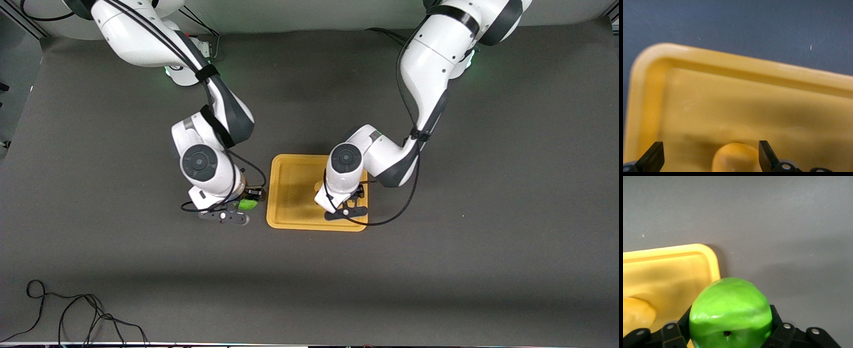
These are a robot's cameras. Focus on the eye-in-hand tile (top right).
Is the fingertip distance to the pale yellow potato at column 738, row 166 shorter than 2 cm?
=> No
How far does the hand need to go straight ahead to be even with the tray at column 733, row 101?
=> I'd say 3.8 cm.
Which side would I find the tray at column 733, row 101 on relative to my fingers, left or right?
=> Right, no doubt.
